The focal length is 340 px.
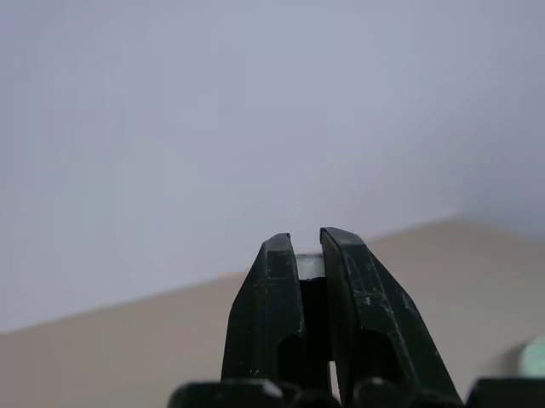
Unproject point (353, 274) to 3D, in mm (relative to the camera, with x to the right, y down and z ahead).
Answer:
(17, 14, 68)

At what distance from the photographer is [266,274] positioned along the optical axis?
0.07 metres

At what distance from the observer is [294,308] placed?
2.47 inches

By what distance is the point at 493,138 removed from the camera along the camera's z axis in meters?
0.79

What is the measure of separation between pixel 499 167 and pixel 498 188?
0.174 ft

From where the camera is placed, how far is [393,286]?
67 millimetres

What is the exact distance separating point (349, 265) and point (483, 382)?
0.03 metres

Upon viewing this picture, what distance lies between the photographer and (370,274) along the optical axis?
6.8 cm

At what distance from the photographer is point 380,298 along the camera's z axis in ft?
0.21

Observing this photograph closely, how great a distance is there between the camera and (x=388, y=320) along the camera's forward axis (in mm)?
60

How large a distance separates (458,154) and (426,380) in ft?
2.75

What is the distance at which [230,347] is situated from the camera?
6.1 centimetres

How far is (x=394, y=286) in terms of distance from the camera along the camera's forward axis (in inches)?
2.63

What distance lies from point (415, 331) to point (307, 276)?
0.03 metres

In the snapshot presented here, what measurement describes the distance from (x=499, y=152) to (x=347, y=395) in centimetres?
93.0

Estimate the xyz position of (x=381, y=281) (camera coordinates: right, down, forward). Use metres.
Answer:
(0.022, 0.015, 0.067)

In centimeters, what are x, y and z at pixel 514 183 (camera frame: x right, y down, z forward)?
(61.2, -5.9, 83.3)

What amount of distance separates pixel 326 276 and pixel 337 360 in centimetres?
2.0
